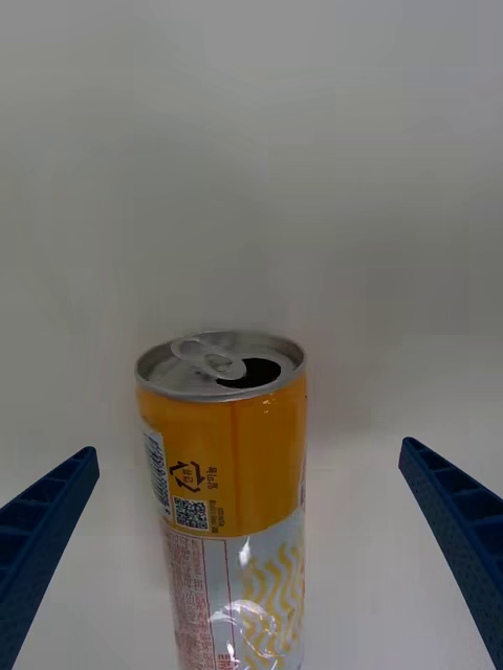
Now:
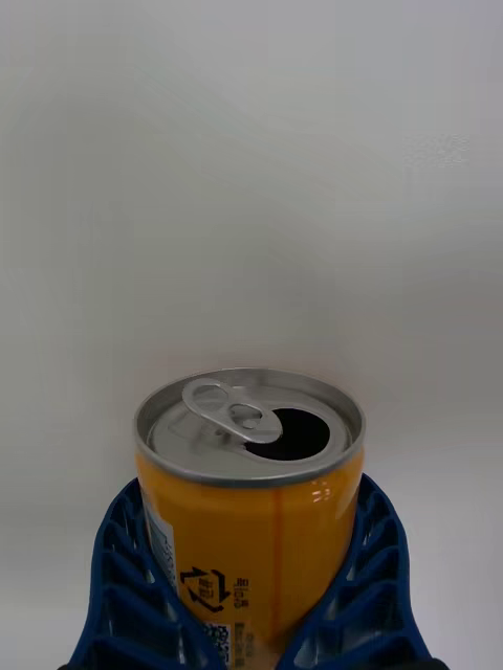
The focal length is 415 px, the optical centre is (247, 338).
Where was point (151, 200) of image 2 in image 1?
[157, 237]
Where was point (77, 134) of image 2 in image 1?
[97, 187]
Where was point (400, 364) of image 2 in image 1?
[361, 361]
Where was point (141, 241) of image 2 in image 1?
[150, 269]
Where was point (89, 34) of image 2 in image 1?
[105, 112]
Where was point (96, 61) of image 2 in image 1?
[111, 132]
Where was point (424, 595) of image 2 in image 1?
[392, 549]
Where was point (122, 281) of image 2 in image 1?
[136, 300]
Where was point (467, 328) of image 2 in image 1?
[414, 331]
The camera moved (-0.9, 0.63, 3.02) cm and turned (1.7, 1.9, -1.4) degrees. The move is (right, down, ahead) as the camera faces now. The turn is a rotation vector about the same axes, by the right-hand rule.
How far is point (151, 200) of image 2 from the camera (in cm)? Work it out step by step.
In image 1: (157, 237)
Lens distortion: small
With the camera's turn undone = (157, 237) rotated by (-1.7, -1.9, 1.4) degrees = (146, 247)
Disparity in y = 247 - 200 = 47 px
Pixels from centre = 247 - 338 = -91 px
Depth = (focal length · move down - pixels from centre · move ahead) / disparity = (415 · 0.63 - (-91) · 3.02) / 47 = (261.45 - (-274.82)) / 47 = 536.27 / 47 = 11.4 cm
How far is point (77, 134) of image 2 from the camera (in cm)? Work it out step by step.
In image 1: (97, 187)
Lens distortion: small
With the camera's turn undone = (97, 187) rotated by (-1.7, -1.9, 1.4) degrees = (87, 195)
Disparity in y = 195 - 134 = 61 px
Pixels from centre = 195 - 338 = -143 px
Depth = (focal length · move down - pixels from centre · move ahead) / disparity = (415 · 0.63 - (-143) · 3.02) / 61 = (261.45 - (-431.86)) / 61 = 693.31 / 61 = 11.4 cm
